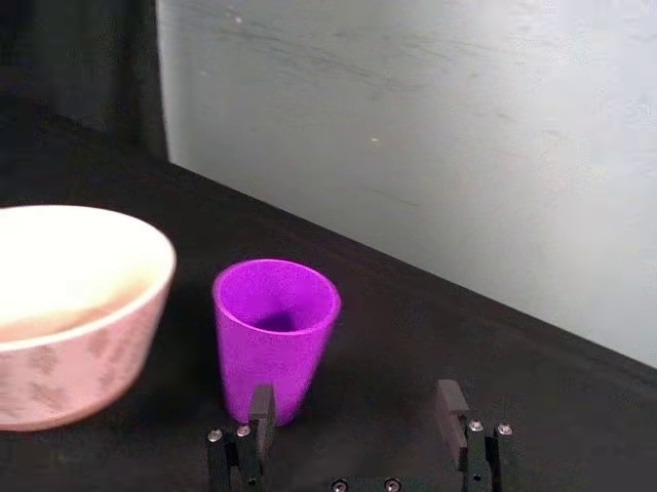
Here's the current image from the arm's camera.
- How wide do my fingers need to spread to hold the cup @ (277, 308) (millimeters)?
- 57 millimeters
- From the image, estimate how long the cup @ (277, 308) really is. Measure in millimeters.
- 99 millimeters
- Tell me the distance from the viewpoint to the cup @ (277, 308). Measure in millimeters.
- 251 millimeters
